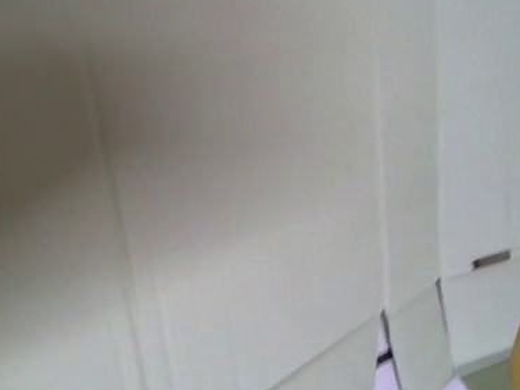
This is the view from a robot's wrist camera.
What's the z-distance of the box @ [215, 122] from the camera in cm? Round it. Answer in JSON. Answer: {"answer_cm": 17}
